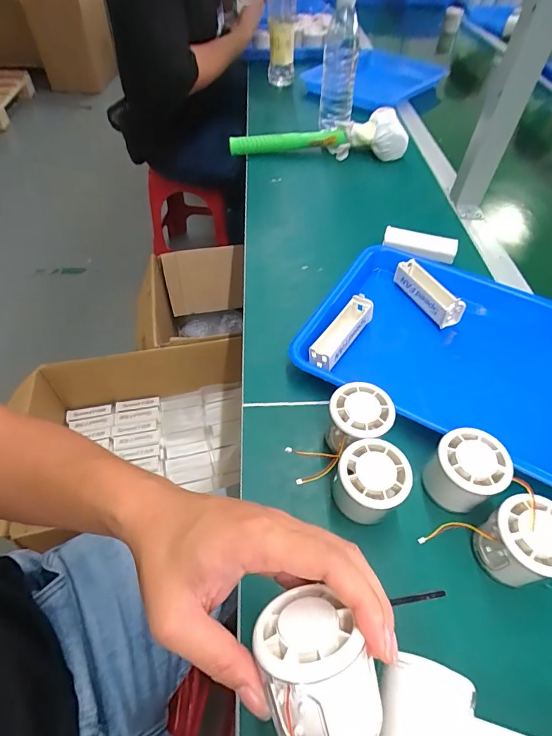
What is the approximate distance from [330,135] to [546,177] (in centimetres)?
103.8

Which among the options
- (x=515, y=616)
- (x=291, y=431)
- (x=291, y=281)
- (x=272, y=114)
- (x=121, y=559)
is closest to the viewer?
(x=515, y=616)

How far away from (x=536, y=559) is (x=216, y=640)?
0.231 metres

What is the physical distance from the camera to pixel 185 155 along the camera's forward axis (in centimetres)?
116.0

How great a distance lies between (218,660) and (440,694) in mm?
150

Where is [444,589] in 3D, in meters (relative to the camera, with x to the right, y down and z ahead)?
(0.135, 0.178, 0.317)

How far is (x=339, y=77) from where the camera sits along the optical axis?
2.283 feet

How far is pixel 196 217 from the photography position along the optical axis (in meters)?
1.648

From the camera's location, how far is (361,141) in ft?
2.387

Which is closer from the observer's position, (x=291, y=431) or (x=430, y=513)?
(x=430, y=513)

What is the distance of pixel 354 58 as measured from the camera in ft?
2.246

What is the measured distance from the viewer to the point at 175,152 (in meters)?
1.166

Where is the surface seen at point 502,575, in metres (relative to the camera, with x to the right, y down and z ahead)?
(0.183, 0.168, 0.321)

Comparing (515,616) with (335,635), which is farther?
(515,616)

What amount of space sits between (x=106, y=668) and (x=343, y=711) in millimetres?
316

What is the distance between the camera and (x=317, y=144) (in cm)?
74.3

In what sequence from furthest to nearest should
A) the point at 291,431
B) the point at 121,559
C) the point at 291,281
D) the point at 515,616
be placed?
1. the point at 291,281
2. the point at 121,559
3. the point at 291,431
4. the point at 515,616

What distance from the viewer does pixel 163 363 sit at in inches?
35.40

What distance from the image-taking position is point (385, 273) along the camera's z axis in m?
0.537

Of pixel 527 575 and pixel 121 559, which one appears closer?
pixel 527 575

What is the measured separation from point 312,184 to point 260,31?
0.492m

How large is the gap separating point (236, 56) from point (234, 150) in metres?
0.386

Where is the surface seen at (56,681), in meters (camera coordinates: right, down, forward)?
(-0.186, 0.266, 0.337)
